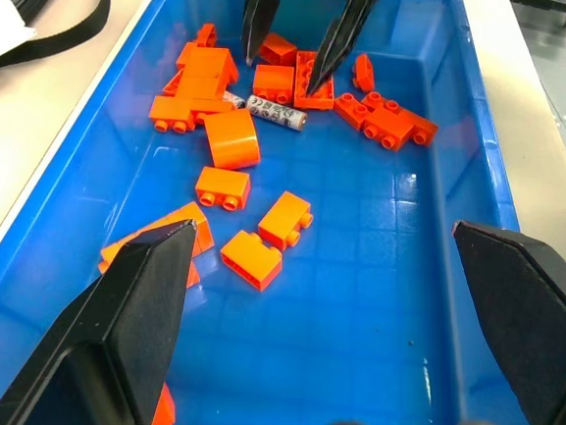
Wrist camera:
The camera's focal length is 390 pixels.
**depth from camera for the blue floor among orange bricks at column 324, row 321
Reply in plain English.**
Relative to the camera, the blue floor among orange bricks at column 324, row 321 sits at a depth of 20.2 centimetres.

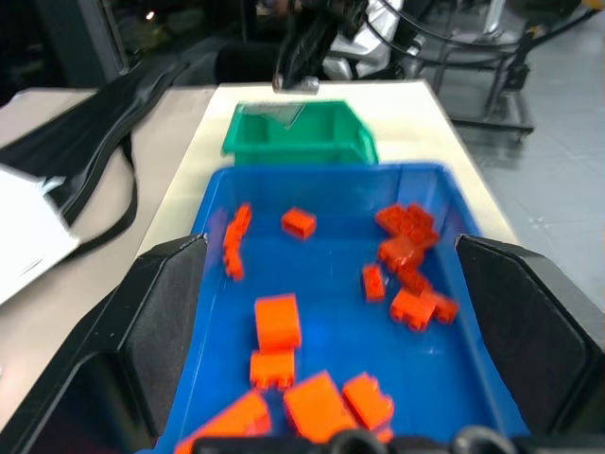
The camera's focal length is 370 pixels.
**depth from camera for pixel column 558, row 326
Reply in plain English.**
Relative to the camera, pixel column 558, row 326 sits at a depth of 6.3 centimetres.

